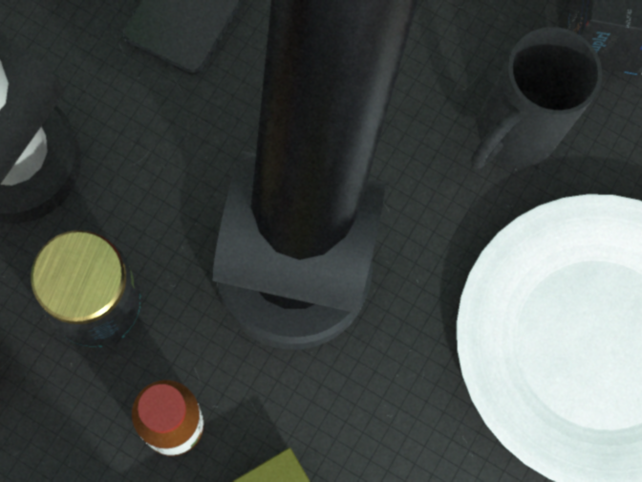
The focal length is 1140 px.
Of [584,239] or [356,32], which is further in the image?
[584,239]

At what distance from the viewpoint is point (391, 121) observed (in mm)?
905

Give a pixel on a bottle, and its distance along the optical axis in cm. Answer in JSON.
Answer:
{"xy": [167, 418], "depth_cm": 72.4}

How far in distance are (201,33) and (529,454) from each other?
412mm

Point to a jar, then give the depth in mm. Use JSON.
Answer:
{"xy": [86, 289], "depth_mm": 756}

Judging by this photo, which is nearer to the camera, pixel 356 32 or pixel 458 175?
pixel 356 32

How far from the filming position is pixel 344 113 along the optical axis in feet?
1.842

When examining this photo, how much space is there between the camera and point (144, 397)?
2.383 feet

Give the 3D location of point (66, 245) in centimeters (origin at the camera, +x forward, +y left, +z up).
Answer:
(76.3, 17.2, -0.3)

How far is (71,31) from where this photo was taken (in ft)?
2.983

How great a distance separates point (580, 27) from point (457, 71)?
0.332ft

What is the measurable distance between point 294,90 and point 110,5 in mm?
414

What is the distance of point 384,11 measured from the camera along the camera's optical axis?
0.494 metres

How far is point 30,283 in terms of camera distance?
0.854 metres

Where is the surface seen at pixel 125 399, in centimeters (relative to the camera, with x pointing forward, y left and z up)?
(83.7, 14.5, -11.7)

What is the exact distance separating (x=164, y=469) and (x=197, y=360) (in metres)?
0.083

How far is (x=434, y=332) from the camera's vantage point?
864 millimetres

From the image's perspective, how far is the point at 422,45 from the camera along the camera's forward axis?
92.4 cm

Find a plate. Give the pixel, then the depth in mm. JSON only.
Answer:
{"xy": [591, 340], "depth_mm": 865}
